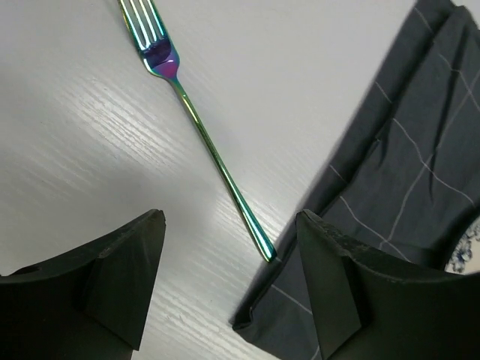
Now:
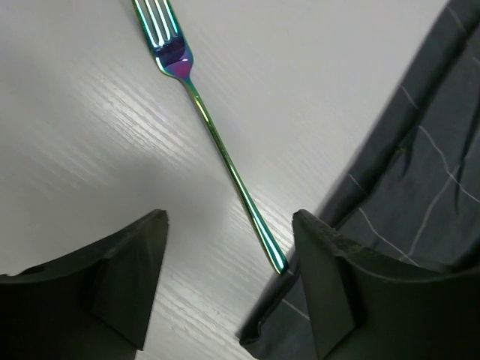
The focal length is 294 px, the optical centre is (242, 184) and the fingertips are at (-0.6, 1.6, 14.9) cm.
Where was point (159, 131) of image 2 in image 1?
[149, 129]
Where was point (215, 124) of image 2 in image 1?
[202, 121]
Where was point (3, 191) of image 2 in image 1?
out of view
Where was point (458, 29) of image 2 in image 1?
[425, 29]
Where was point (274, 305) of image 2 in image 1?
[264, 291]
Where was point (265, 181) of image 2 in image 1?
[252, 174]
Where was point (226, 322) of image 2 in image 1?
[219, 309]
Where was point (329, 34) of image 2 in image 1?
[307, 34]
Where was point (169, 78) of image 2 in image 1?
[157, 78]
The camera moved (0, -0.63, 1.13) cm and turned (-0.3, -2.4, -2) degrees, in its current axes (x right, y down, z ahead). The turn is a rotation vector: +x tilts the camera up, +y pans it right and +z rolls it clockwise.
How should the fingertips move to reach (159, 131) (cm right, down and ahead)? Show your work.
In image 1: (149, 129)
Lens distortion: small
With the camera's turn undone = (149, 129) rotated by (0.3, 2.4, 2) degrees = (164, 125)
Shift in y = 125 − 131 = -6 px, too small to triangulate
Estimated depth ≈ 18.1 cm
Right of the camera = (x − centre x) × depth / focal length = (159 − 242) × 18.1 / 294 = -5.1 cm
Down from the camera = (y − centre y) × depth / focal length = (131 − 184) × 18.1 / 294 = -3.3 cm
From the fingertips = (right, down, depth) − fingertips = (-5.1, -3.3, 18.1) − (-0.6, 1.6, 14.9) = (-4.5, -4.9, 3.2) cm
Would closing now pinch that exact spot? no
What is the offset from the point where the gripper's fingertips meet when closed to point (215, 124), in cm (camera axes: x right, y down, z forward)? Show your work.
In image 1: (202, 121)
Lens distortion: small
With the camera's turn undone = (202, 121) rotated by (0.3, 2.4, 2) degrees = (217, 119)
Shift in y = 119 − 124 = -5 px, too small to triangulate
Estimated depth ≈ 19.2 cm
Right of the camera = (x − centre x) × depth / focal length = (215 − 242) × 19.2 / 294 = -1.8 cm
Down from the camera = (y − centre y) × depth / focal length = (124 − 184) × 19.2 / 294 = -3.9 cm
From the fingertips = (right, down, depth) − fingertips = (-1.8, -3.9, 19.2) − (-0.6, 1.6, 14.9) = (-1.2, -5.5, 4.3) cm
Would closing now pinch that exact spot? no
